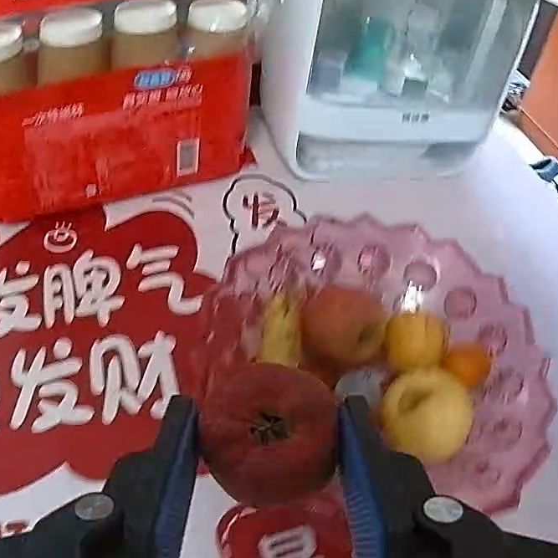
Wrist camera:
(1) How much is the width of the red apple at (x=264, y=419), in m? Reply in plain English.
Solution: I'd estimate 0.029 m.
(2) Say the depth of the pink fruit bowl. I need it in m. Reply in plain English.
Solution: Depth: 0.439 m.
